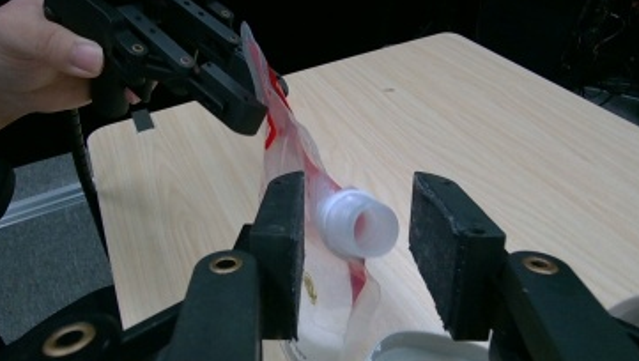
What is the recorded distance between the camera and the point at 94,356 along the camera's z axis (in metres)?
0.05

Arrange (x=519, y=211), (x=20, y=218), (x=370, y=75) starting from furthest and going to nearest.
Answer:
(x=20, y=218) → (x=370, y=75) → (x=519, y=211)

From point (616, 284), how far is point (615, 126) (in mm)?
247

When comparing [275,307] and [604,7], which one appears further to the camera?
[604,7]

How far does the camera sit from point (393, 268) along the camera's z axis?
32.7 centimetres

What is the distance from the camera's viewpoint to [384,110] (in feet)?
1.62

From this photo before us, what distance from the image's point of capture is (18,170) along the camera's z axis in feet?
4.15

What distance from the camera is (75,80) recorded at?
0.24m

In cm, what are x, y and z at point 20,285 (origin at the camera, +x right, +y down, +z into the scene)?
(-76.9, 27.1, 99.5)

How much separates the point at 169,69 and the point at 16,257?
3.853 ft

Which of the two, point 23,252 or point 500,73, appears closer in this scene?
point 500,73

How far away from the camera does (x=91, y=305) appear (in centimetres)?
39.0

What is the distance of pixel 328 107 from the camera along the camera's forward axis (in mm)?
500

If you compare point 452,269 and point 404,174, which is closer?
point 452,269

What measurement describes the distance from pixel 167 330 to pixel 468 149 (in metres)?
0.42

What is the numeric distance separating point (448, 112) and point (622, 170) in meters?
0.20

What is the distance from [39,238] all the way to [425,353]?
1.25 m

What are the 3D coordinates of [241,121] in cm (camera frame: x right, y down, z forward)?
(-4.0, -3.1, 19.8)

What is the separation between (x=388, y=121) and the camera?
0.48 meters

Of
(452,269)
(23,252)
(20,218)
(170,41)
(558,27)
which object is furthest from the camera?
(558,27)

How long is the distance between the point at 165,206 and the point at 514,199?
1.140 ft

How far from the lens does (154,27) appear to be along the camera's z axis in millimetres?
196

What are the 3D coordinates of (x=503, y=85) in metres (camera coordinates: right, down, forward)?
(0.259, -0.133, 0.533)
